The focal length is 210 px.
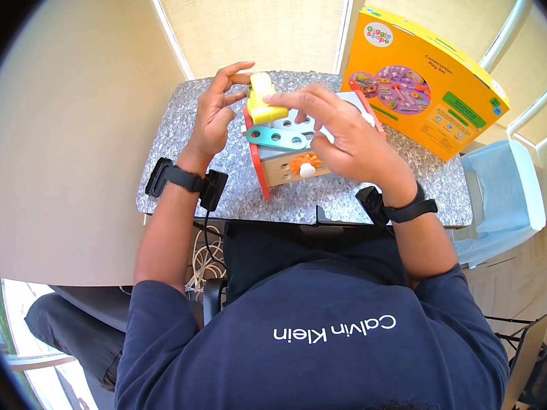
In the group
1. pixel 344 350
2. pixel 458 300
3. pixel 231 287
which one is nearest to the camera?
pixel 344 350

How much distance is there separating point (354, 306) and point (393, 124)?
0.510 meters

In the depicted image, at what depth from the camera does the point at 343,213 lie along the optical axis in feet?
1.474

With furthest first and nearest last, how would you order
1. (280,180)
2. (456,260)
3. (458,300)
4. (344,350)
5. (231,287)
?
(231,287) > (280,180) > (456,260) > (458,300) > (344,350)

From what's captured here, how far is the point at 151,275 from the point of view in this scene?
0.904ft

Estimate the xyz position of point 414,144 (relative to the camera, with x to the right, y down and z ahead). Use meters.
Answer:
(0.397, -0.175, 0.481)

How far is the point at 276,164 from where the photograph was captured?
35.8 centimetres

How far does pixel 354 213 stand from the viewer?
17.58 inches

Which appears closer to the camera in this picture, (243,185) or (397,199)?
(397,199)

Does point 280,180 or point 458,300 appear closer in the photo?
point 458,300

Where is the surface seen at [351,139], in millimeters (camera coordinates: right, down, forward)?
(77, -66, 191)

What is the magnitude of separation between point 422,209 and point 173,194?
34.0cm

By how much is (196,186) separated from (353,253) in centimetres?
39.5

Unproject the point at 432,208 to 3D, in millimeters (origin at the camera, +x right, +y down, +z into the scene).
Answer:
(191, 3, 200)

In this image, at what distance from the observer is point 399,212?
237 mm

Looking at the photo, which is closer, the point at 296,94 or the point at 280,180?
the point at 296,94

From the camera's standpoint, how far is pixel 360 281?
10.97 inches

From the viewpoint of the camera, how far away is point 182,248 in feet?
1.004

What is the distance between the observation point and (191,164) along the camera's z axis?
0.937 ft

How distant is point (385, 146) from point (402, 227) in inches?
4.67

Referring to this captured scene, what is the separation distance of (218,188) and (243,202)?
0.134m

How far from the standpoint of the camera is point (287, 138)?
33.3 centimetres

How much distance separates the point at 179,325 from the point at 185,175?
21.2 cm
